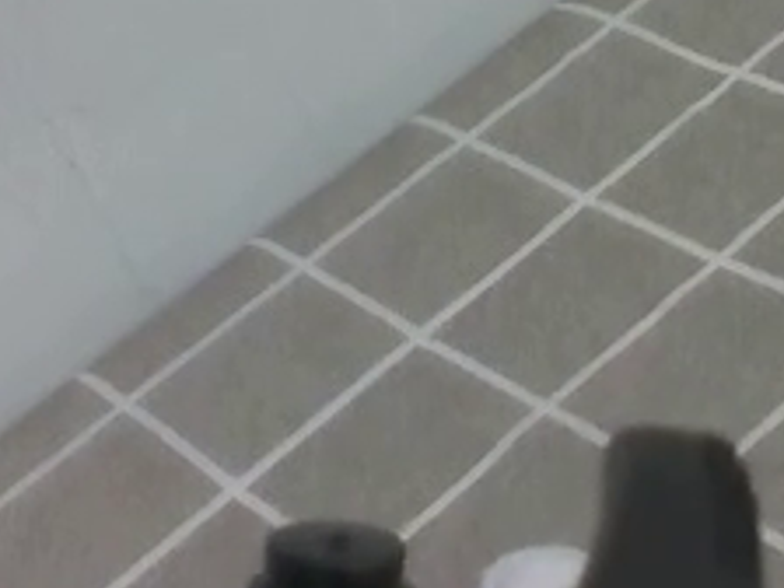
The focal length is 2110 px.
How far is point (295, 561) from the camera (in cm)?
18.5
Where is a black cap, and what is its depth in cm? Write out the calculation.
Position in the image: (330, 579)
Endpoints: (257, 579), (404, 579)
Apparent size = 404 - 257 = 147 px
Actual size ~ 1.3 cm
Distance from the camera = focal length * actual size / apparent size = 2110 * 1.3 / 147 = 18.7 cm
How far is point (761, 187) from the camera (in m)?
0.42
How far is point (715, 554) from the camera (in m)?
0.10
